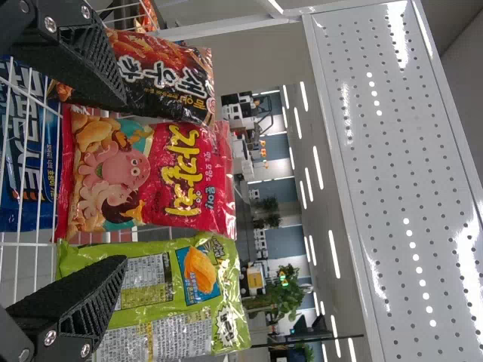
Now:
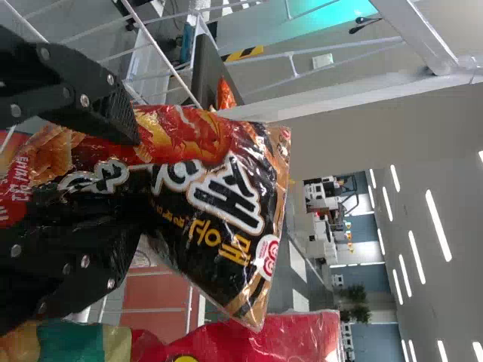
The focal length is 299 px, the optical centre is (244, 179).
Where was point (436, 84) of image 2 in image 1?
[270, 23]
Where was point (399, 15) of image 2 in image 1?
out of view
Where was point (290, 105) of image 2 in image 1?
[202, 29]
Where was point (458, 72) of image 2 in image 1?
[279, 17]
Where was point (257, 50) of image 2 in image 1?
out of view
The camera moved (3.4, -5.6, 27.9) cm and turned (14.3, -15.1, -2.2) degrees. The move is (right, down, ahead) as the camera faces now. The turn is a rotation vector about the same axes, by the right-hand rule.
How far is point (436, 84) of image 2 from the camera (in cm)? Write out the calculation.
Same point in image 1: (270, 23)
Lens distortion: small
Corrected for the turn = (270, 23) rotated by (-14.3, 15.1, 2.2) degrees = (352, 105)
Shift in x = 352 - 436 = -84 px
Pixels from centre = 352 - 244 = 108 px
Depth = (focal length * move right - pixels from centre * move ahead) / shift = (299 * 3.4 - 108 * 27.9) / (-84) = (1016.6 - 3013.2) / (-84) = -1996.6 / (-84) = 23.8 cm
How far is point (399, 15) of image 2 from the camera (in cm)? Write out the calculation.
Same point in image 1: out of view, so can't triangulate
Estimated depth ≈ 18.6 cm
